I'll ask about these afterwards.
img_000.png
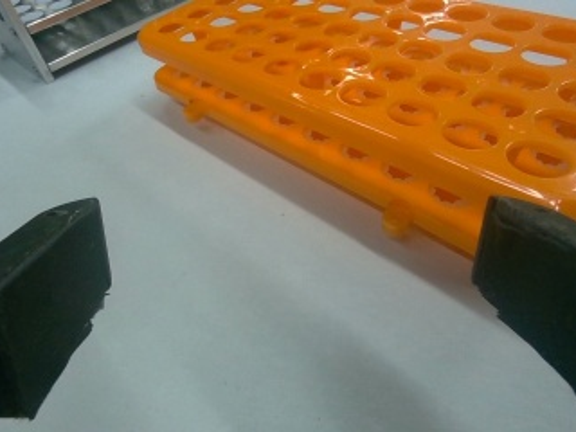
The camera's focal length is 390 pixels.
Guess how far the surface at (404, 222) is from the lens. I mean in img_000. 16.0cm
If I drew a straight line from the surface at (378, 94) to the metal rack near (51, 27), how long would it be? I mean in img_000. 26.6cm
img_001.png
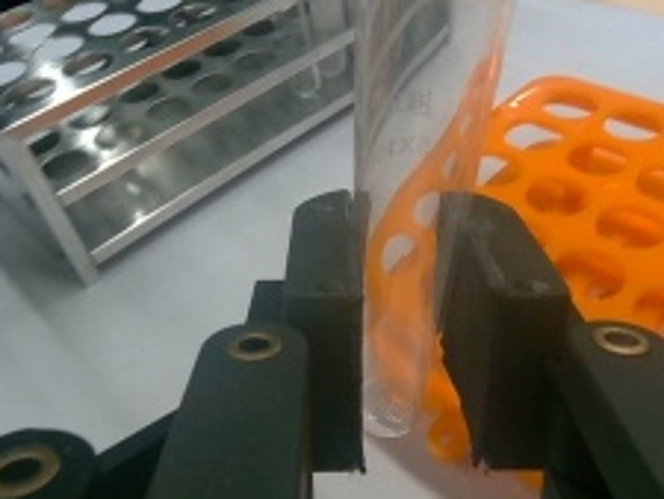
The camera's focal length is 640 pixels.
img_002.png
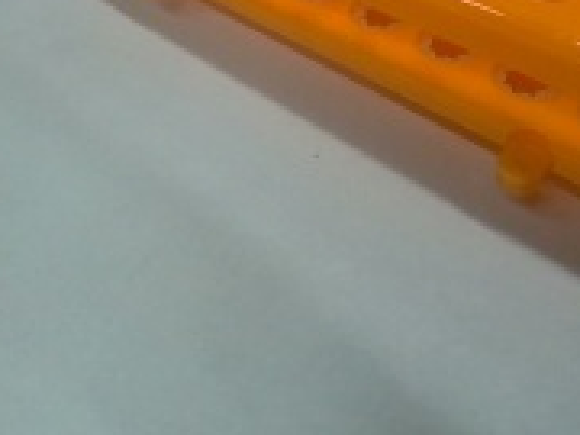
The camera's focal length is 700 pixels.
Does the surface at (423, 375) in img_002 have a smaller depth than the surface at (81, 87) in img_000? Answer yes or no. Yes
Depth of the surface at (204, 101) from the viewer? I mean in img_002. 21.0cm
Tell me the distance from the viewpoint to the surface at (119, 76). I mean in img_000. 29.6cm
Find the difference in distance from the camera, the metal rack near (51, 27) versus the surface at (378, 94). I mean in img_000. 11.9cm
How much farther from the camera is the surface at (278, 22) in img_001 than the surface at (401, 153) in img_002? 9.7cm
